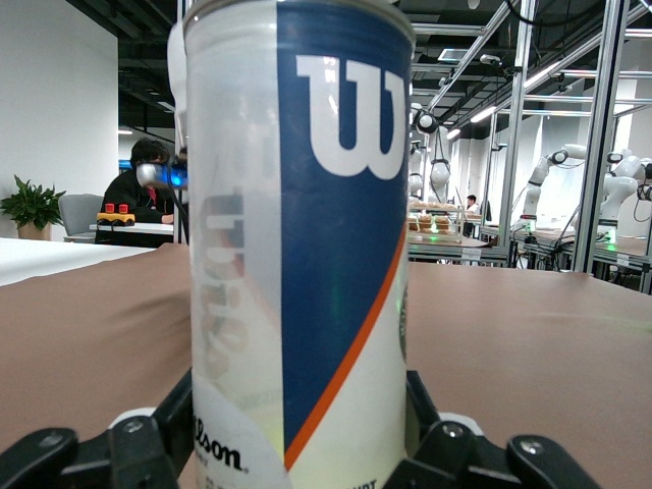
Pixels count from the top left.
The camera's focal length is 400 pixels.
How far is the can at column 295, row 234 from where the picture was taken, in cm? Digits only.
9.8
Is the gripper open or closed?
It is open, with its fingers apart on either side of the can.
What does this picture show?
A clear Wilson can with a blue, white and orange design stands right in front of the camera, between the black fingers of a gripper, in a room with robot arms.
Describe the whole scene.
A clear cylindrical can with a blue, white and orange design fills the middle of the view, with black gripper fingers on both sides of it and a brown table surface behind. On the left, a person in dark clothing sits near a potted plant, a grey chair and a yellow and black item with two red parts on top. On the right, several white robot arms stand at workstations among metal frames, under a dark ceiling with bright lights.
